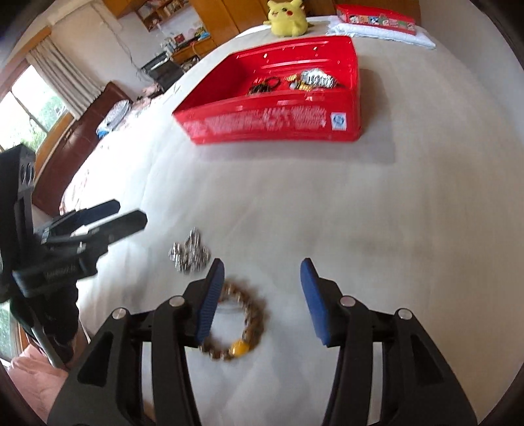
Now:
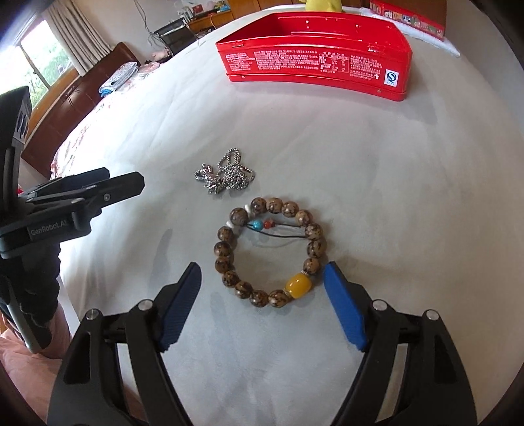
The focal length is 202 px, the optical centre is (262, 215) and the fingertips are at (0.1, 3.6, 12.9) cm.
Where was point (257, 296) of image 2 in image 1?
[212, 352]
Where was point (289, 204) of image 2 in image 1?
[231, 285]
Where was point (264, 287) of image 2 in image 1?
[218, 346]
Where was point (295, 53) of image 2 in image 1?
[240, 115]
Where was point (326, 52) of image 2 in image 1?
[267, 109]
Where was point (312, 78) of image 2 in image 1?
[264, 133]
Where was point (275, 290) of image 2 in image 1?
[224, 350]
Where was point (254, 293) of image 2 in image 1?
[210, 350]
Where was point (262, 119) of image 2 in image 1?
[217, 194]
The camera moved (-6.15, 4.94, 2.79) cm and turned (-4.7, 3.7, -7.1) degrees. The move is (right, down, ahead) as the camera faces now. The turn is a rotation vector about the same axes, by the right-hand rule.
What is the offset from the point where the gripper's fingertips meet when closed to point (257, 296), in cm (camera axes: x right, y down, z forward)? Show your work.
Match in image 1: (212, 352)
Lens distortion: too large to triangulate
Depth by eye ≈ 11.4 cm
Right of the camera ≈ -0.3 cm
Down from the camera ≈ 4.8 cm
From the fingertips = (right, down, depth) − fingertips = (-0.3, 4.8, 11.4) − (0.1, 3.6, 12.9) = (-0.4, 1.2, -1.5) cm
Between the fingers? yes
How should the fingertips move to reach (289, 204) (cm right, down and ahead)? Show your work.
Match in image 1: (231, 285)
Lens distortion: small
Corrected for the turn = (231, 285) rotated by (4.7, -3.7, 7.1) degrees = (211, 263)
Disparity in x = 211 − 289 = -78 px
Pixels from centre = 211 − 262 = -51 px
Depth = (focal length × move right − pixels from centre × move ahead) ÷ disparity = (202 × (-6.15) − (-51) × 2.79) ÷ (-78) = (-1242.3 − (-142.29)) ÷ (-78) = -1100.01 ÷ (-78) = 14.1 cm
Right of the camera = (x − centre x) × depth ÷ focal length = (289 − 262) × 14.1 ÷ 202 = 1.9 cm
Down from the camera = (y − centre y) × depth ÷ focal length = (204 − 215) × 14.1 ÷ 202 = -0.8 cm
From the fingertips = (right, down, depth) − fingertips = (1.9, -0.8, 14.1) − (0.1, 3.6, 12.9) = (1.8, -4.4, 1.2) cm
Between the fingers? no
